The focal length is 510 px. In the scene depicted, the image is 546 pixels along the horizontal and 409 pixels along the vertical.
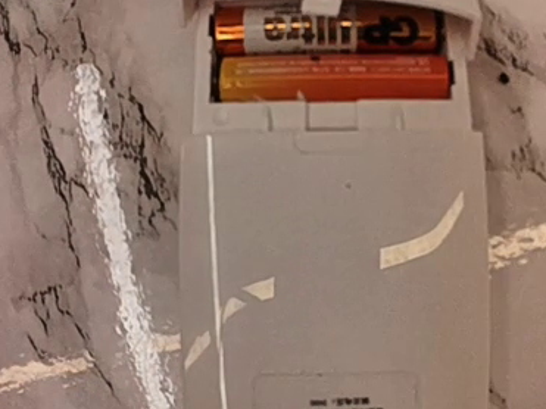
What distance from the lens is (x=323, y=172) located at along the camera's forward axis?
0.085 m

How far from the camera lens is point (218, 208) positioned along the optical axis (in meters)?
0.086

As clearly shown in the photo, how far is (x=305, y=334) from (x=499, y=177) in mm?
54

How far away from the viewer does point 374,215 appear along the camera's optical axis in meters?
0.084

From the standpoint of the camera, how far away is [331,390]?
0.265ft

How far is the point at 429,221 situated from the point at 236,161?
34 millimetres

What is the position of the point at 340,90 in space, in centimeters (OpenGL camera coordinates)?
(1.2, 2.1, -9.0)

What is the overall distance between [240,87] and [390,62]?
0.028m

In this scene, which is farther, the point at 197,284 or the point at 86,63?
the point at 86,63

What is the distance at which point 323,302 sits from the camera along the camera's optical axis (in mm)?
83

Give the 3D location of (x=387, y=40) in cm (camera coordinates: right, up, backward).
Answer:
(2.1, 3.1, -9.0)

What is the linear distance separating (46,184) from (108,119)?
21mm

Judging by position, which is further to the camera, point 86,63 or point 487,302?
point 86,63

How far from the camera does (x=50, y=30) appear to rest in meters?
0.116

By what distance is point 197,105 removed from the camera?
91 mm

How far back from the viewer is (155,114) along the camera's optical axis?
0.110m

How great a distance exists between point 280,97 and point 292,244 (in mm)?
27

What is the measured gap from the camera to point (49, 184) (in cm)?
11.0

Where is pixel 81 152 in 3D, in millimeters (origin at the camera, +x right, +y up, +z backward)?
(-44, 12, -110)
